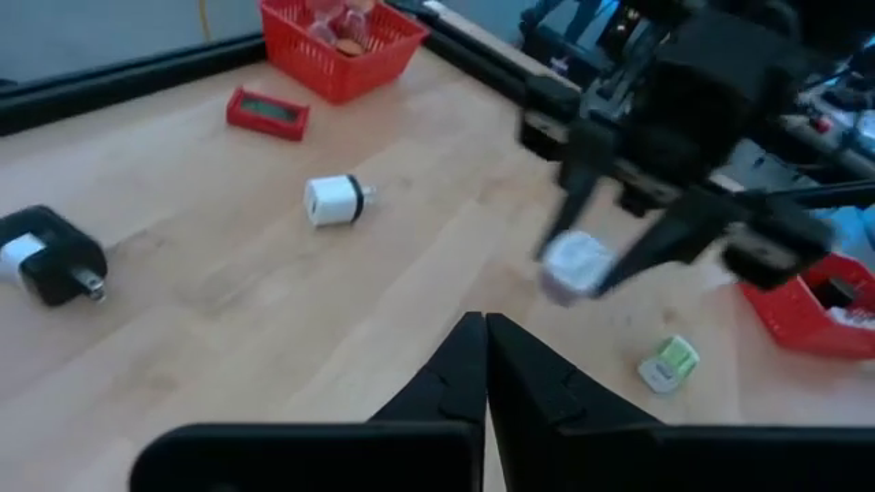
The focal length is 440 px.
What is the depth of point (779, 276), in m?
0.22
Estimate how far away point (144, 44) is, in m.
1.70
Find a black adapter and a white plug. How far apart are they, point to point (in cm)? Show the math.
Black adapter: pixel (52, 258), depth ≈ 20.8 cm
White plug: pixel (338, 197), depth ≈ 31.0 cm
Difference across the image ≈ 12.0 cm
Depth difference = 31.0 − 20.8 = 10.2 cm
Straight-line distance = √(difference across the image² + depth difference²) = √(12.0² + 10.2²) = 15.7 cm
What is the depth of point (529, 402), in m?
0.07
